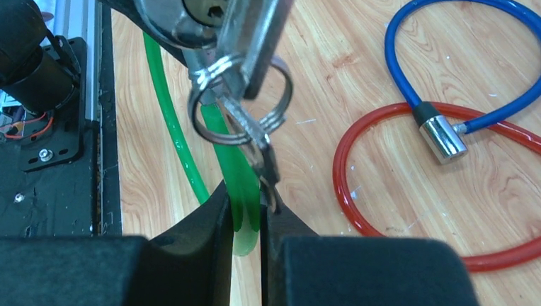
Work out how far the point at [61, 147] is from the point at [163, 12]. Report lengths in metres.
=> 0.335
Tell me the distance from the viewpoint to the point at [61, 147]. Report lengths in metres.
=> 0.337
What depth would a depth sensor at the camera report for the point at [477, 41], in metres?
=> 0.360
What depth would a depth sensor at the camera report for the point at [422, 163], in metres?
=> 0.300
